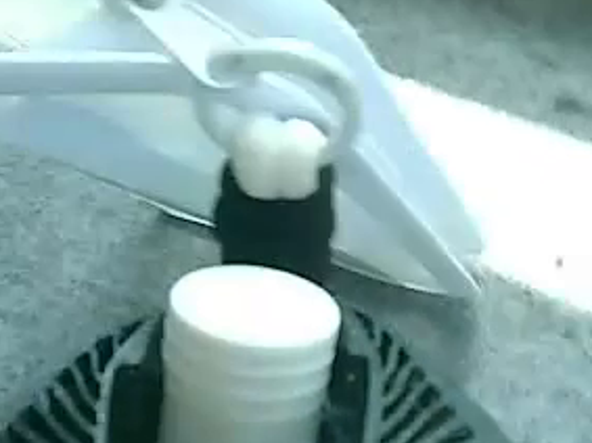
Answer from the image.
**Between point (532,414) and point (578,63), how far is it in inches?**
6.2

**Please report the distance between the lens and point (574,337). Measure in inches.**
12.3

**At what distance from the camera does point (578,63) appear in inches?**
15.2

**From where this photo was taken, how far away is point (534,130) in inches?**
14.4

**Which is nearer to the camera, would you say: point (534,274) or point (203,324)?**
point (203,324)

